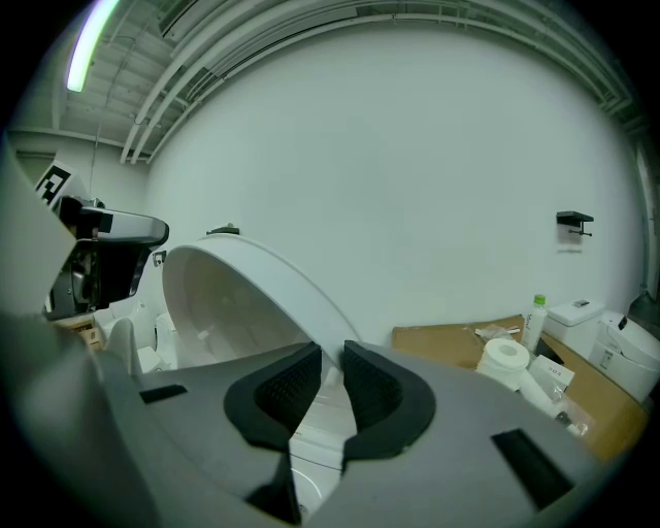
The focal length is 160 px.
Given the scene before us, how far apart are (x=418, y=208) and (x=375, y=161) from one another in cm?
23.6

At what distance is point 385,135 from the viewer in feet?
1.58

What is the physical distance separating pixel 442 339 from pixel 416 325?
12.0 cm

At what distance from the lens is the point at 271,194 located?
64.1 cm

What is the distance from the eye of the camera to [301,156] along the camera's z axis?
1.921ft

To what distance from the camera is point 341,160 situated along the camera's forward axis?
1.779 ft

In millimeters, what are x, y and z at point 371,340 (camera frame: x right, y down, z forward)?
(159, 306, 574)

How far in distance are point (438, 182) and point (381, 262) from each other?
0.36 m

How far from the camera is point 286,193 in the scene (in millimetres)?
620

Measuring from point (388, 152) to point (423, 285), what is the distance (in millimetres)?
508

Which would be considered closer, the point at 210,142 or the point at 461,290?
the point at 461,290

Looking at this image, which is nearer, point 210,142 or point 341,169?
point 341,169

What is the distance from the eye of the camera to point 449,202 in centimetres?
45.0

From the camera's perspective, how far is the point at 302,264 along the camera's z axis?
0.63 meters

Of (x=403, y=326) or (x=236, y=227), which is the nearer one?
(x=403, y=326)

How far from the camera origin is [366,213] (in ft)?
1.77

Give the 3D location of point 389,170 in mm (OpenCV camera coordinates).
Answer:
(209, -341, 498)
